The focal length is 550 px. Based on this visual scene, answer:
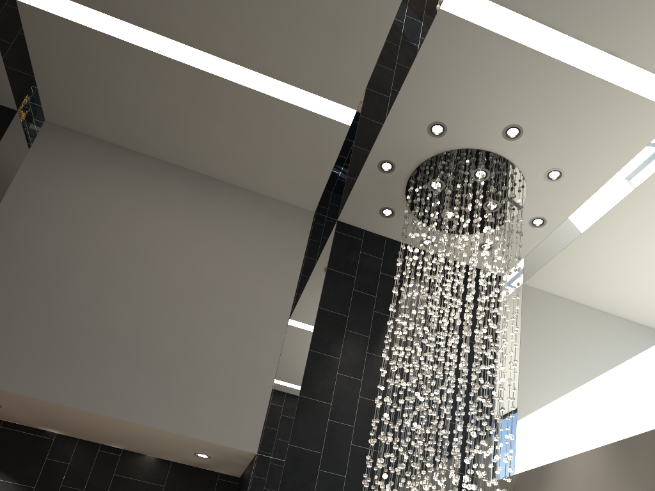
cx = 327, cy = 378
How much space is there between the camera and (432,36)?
4.59 m

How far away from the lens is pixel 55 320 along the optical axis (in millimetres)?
5486

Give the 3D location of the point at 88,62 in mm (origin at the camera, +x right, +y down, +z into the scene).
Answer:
(-2357, -3109, 5441)

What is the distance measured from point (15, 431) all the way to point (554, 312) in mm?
6799

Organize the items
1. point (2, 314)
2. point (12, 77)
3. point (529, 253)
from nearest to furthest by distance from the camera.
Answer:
1. point (2, 314)
2. point (12, 77)
3. point (529, 253)

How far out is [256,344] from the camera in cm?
599

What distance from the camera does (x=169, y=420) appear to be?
545cm

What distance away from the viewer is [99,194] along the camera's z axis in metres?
6.10

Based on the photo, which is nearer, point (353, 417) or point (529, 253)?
point (353, 417)

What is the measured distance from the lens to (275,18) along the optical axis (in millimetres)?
4699

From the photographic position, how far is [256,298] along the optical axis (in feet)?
20.3

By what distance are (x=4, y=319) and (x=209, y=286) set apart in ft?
6.64

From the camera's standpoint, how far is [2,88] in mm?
5932

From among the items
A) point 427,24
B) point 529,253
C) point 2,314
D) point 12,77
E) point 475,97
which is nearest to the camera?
point 427,24

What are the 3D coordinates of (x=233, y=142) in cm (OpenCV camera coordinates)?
(-103, -258, 604)

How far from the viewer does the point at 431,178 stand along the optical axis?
5981 mm

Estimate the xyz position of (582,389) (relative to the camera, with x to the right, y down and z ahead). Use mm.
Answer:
(3247, 149, 7026)

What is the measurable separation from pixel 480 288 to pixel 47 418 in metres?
4.73

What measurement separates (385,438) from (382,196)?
9.67ft

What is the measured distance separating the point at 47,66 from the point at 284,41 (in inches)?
100

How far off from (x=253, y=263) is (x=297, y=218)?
34.3 inches

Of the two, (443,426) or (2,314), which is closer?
(2,314)

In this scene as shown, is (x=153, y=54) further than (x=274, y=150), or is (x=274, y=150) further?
(x=274, y=150)
